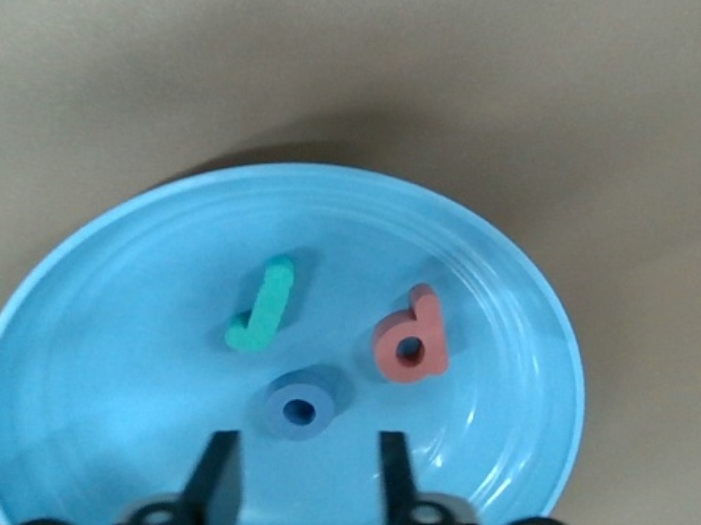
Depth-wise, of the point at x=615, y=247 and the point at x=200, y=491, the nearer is the point at x=200, y=491.
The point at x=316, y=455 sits 8.9 inches from the camera.
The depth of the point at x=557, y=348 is 8.0 inches.
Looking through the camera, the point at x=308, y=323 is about 8.1 inches away.
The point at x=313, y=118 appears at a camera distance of 7.3 inches.
